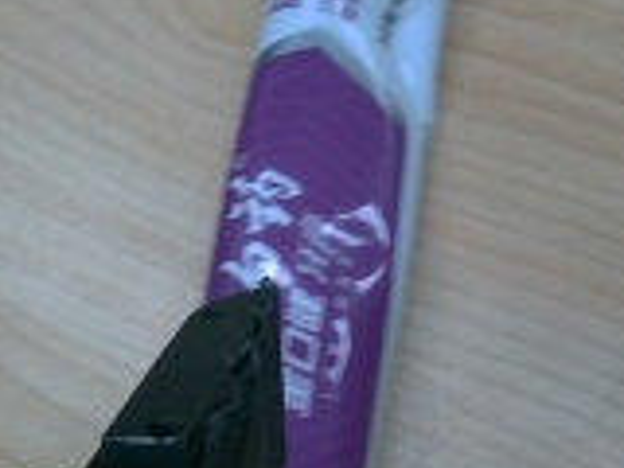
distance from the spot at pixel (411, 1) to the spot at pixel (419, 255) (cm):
5
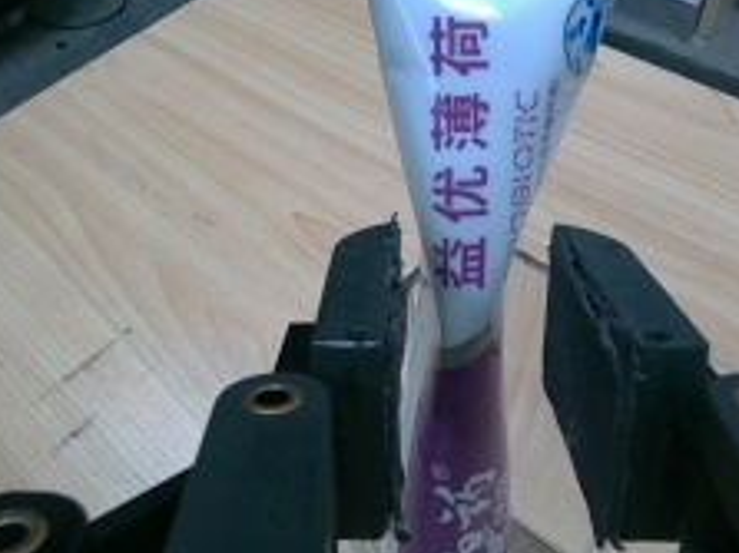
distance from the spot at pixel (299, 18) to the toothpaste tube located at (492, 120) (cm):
34
